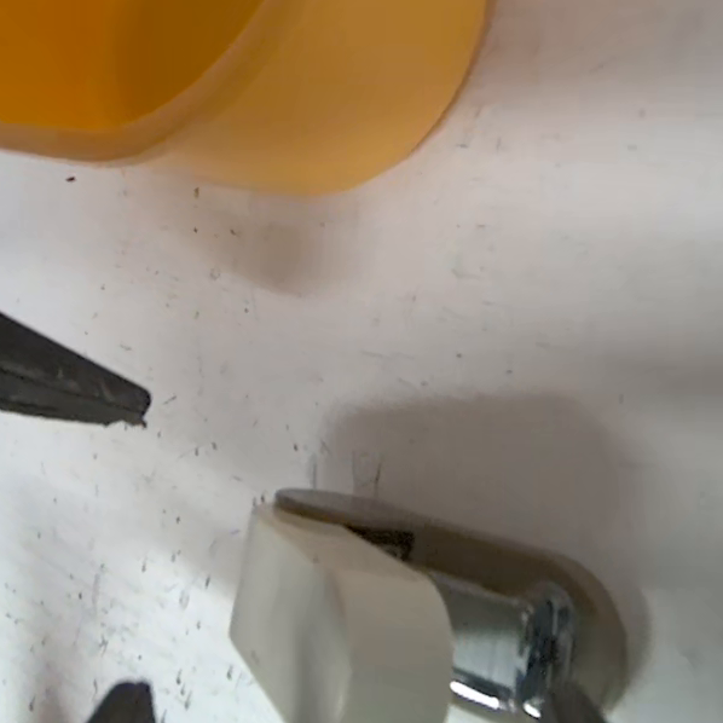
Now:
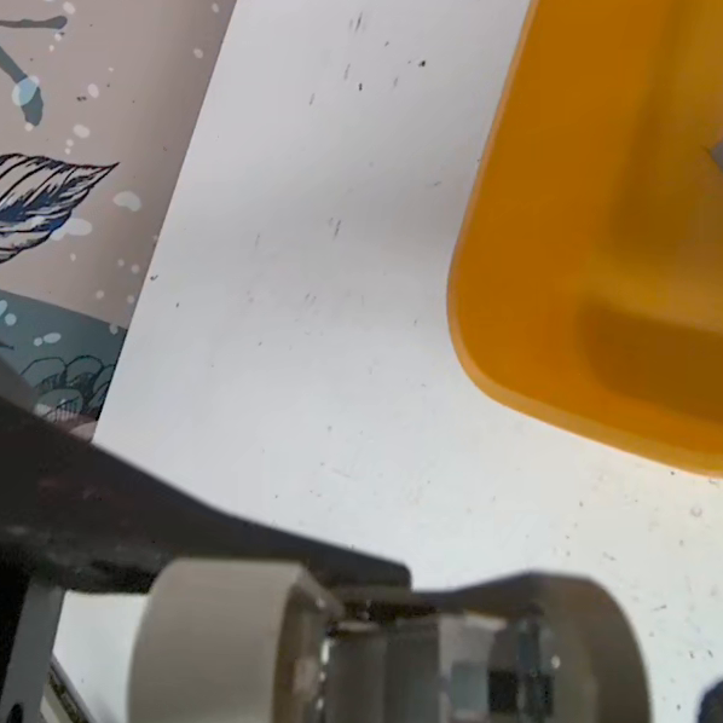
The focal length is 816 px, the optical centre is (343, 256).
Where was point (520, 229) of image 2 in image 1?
out of view
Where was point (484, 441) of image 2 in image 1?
[13, 231]
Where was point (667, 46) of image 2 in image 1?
out of view
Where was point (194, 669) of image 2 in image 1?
moved
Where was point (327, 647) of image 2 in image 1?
moved
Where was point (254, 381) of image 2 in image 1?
out of view
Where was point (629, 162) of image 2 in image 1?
out of view
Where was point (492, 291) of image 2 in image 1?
out of view
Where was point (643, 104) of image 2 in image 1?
out of view
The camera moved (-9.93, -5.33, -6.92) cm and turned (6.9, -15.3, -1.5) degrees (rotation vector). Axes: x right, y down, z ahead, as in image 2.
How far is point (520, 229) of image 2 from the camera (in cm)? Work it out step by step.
In image 1: out of view, so can't triangulate
Depth ≈ 33.1 cm
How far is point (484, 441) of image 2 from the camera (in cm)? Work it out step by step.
In image 1: (13, 231)
Lens distortion: small, but non-square pixels can throw off triangulation
Depth ≈ 36.8 cm
